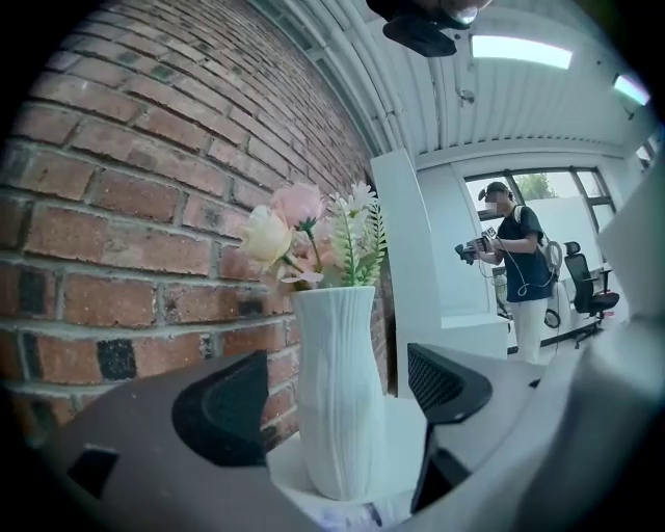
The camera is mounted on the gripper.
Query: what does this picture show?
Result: a gripper's view of a white vase with flowers by a brick wall, with a person wearing a headset standing in the room behind.
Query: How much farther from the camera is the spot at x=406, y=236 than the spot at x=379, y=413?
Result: 694 millimetres
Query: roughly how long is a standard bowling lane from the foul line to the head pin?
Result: 60 feet, about 18 metres
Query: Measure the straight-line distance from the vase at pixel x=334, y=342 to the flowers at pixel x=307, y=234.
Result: 80 millimetres
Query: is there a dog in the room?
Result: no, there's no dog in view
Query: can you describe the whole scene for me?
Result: a white vase of pale pink, cream and white flowers stands between the gripper's dark jaws, next to a red brick wall. in the background, someone in a dark top and light trousers is wearing a headset and holding some equipment with cables. there's also a black office chair, some windows and bright ceiling lights in the room.
